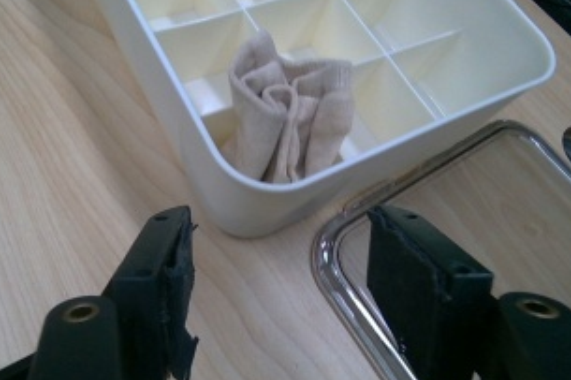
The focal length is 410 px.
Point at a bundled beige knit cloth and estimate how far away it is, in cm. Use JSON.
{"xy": [292, 96], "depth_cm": 18.3}
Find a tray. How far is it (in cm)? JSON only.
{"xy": [498, 193], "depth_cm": 26.5}
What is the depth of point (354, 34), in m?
0.249
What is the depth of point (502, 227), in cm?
25.5
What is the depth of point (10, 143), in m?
0.225
